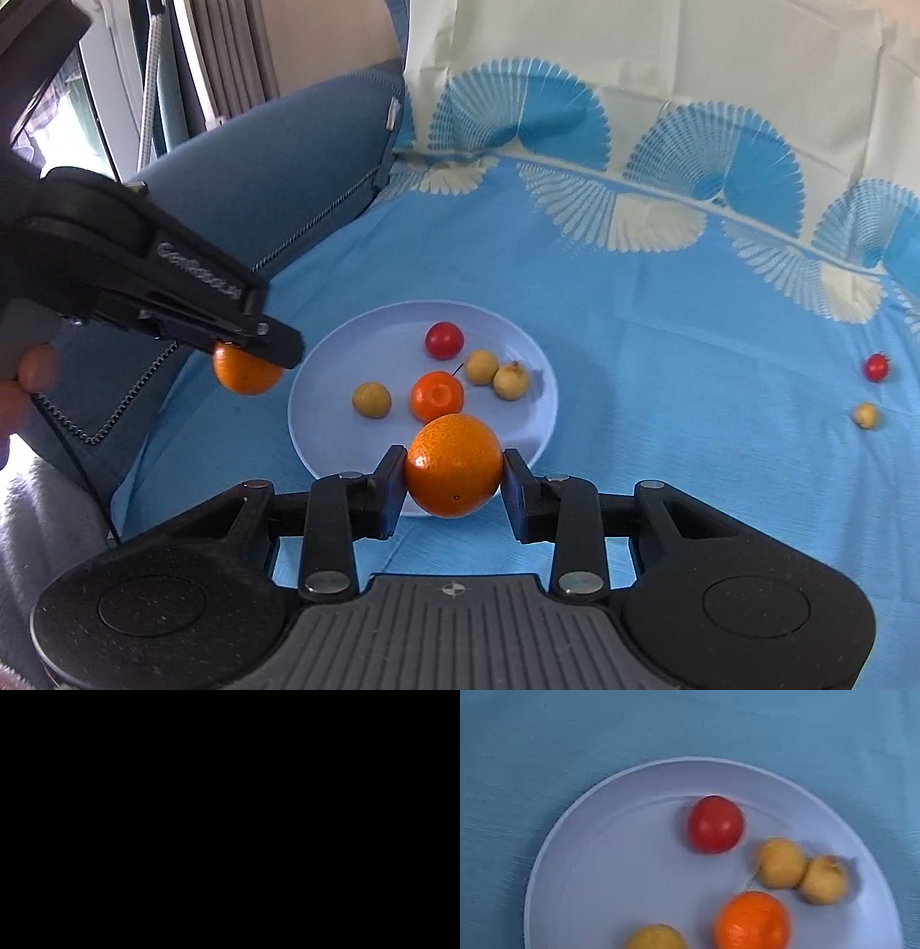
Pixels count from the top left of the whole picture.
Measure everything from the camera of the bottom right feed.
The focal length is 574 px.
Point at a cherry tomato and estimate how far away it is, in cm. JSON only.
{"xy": [715, 824], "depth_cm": 29.6}
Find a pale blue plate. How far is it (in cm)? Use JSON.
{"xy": [580, 868], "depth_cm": 27.8}
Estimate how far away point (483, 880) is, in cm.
27.8
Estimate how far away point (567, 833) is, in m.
0.28
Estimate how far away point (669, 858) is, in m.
0.30
